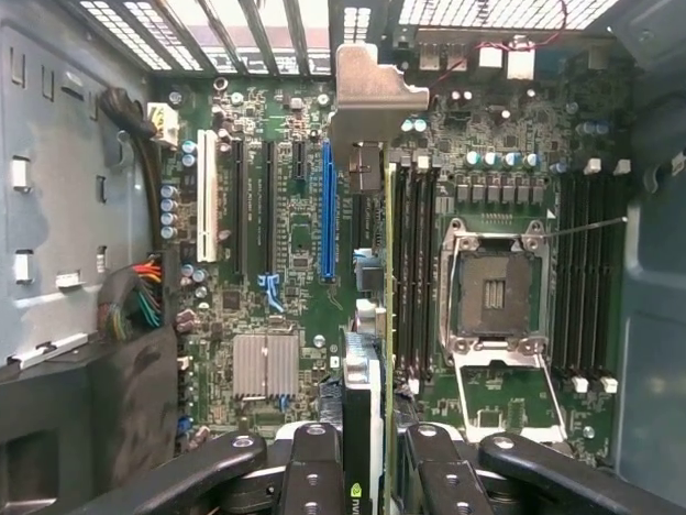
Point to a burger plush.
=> can't see any burger plush
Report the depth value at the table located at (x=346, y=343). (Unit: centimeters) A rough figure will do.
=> can't see any table
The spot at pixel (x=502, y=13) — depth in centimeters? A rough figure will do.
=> ~24 cm
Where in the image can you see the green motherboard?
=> (x=289, y=315)
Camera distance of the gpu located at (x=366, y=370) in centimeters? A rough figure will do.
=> ~13 cm
